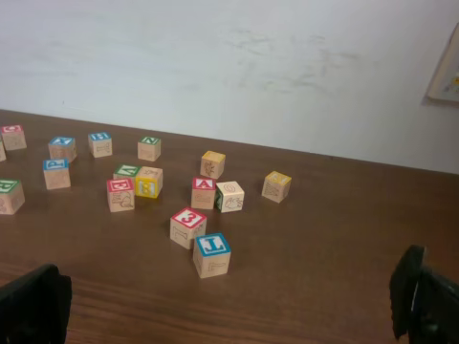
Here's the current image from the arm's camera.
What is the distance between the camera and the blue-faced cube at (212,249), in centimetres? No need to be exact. I'd estimate 31 centimetres.
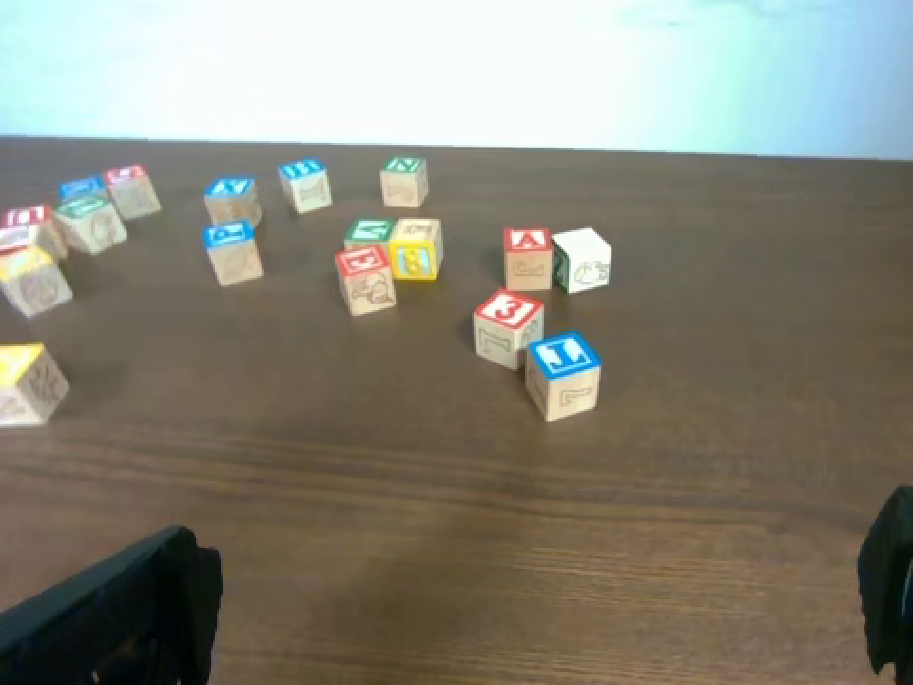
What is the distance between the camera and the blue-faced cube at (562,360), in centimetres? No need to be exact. I'd estimate 32 centimetres.
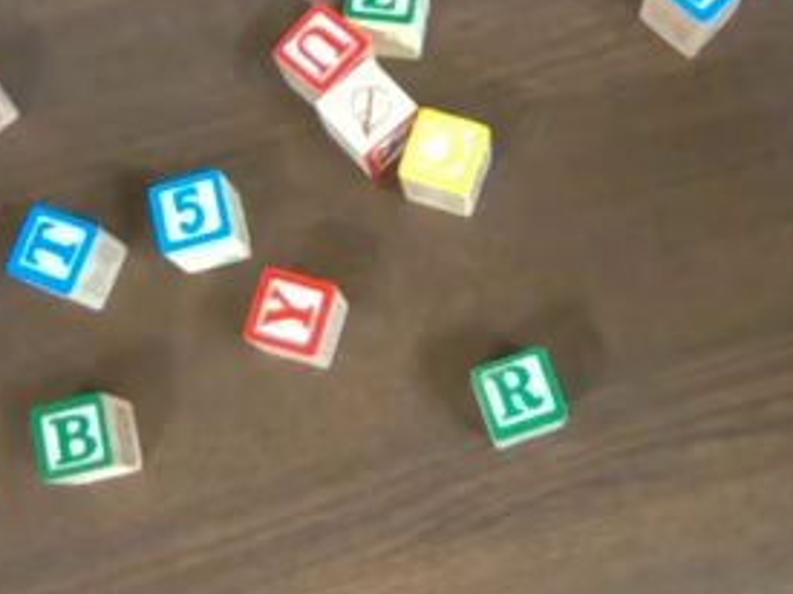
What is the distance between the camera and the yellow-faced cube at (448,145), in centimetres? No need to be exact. I'd estimate 37 centimetres.
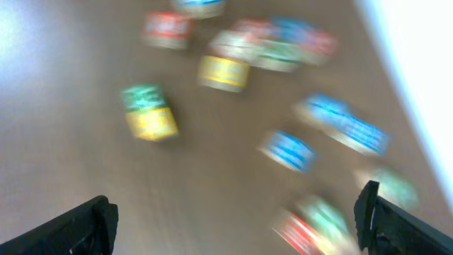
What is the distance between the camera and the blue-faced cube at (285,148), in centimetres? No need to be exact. I'd estimate 29 centimetres.
